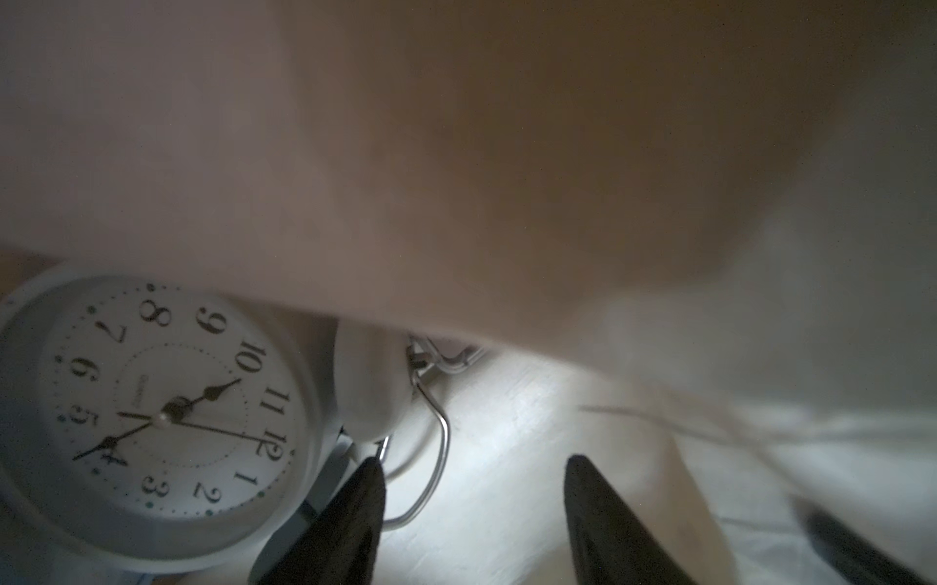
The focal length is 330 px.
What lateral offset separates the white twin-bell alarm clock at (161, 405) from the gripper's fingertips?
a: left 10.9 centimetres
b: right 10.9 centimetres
a
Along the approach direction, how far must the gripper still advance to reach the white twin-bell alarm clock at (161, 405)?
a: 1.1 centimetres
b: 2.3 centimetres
b
